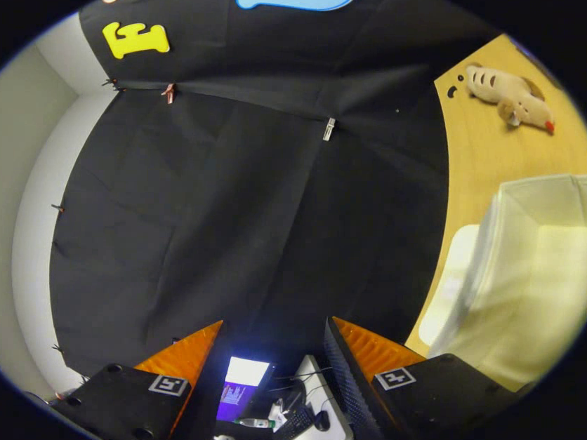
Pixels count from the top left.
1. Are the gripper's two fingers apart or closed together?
Apart.
2. From where this photo was taken, how far away is point (319, 63)?
603 millimetres
3. Is the gap between the camera and point (301, 251) smaller than 400 millimetres?
no
4. What's the distance from my viewpoint to point (253, 286)?
734 millimetres
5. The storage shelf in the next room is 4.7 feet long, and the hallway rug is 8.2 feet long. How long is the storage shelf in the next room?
4.7 feet
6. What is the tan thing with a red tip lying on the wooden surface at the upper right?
It is a soft toy animal.
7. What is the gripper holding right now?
Nothing, it's empty.
